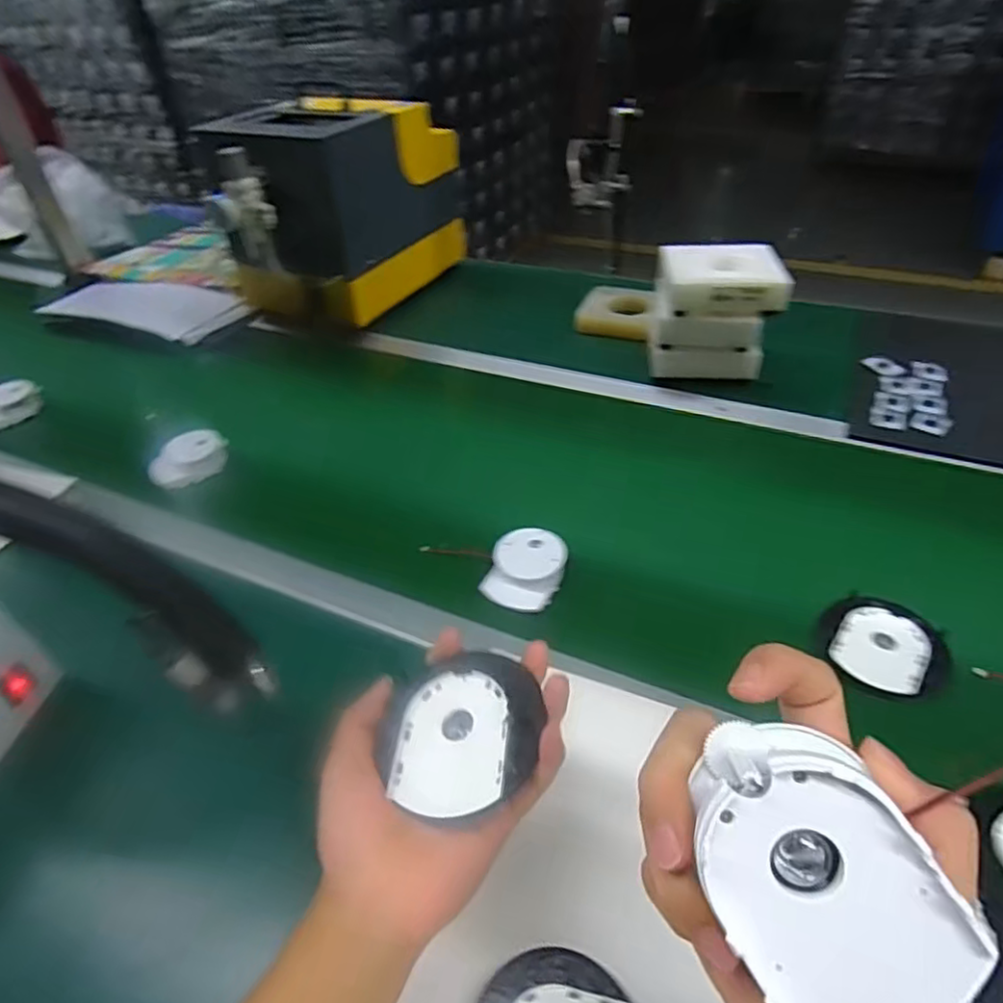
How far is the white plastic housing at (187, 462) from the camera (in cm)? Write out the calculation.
Endpoints: (148, 475), (228, 443)
True size ≈ 10.2 cm
Apparent size = sqrt((228 - 148)^2 + (475 - 443)^2) = 86 px
Focal length ≈ 640 px
Distance from the camera = focal length * true size / apparent size = 640 * 10.2 / 86 = 75.9 cm
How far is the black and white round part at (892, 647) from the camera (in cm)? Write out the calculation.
Endpoints: (819, 617), (947, 681)
True size ≈ 11.7 cm
Apparent size = sqrt((947 - 819)^2 + (681 - 617)^2) = 143 px
Distance from the camera = focal length * true size / apparent size = 640 * 11.7 / 143 = 52.4 cm
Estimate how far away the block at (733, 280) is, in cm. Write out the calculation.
Endpoints: (655, 283), (794, 280)
True size ≈ 17.9 cm
Apparent size = sqrt((794 - 655)^2 + (283 - 280)^2) = 139 px
Distance from the camera = focal length * true size / apparent size = 640 * 17.9 / 139 = 82.4 cm
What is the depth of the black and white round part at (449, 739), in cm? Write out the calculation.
Endpoints: (460, 651), (459, 828)
True size ≈ 9.5 cm
Apparent size = sqrt((460 - 459)^2 + (828 - 651)^2) = 177 px
Distance from the camera = focal length * true size / apparent size = 640 * 9.5 / 177 = 34.4 cm
